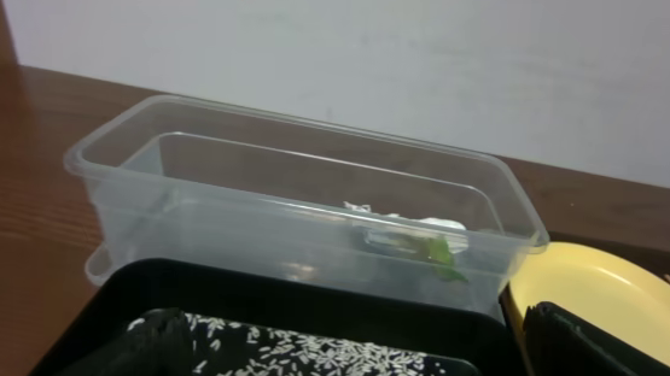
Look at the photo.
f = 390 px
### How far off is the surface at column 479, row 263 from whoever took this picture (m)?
0.253 metres

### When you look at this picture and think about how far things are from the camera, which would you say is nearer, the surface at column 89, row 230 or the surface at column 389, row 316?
the surface at column 389, row 316

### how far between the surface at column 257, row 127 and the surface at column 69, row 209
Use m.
0.185 metres

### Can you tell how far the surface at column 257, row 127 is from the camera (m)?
0.351 metres

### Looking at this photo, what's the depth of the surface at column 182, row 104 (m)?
0.342 metres

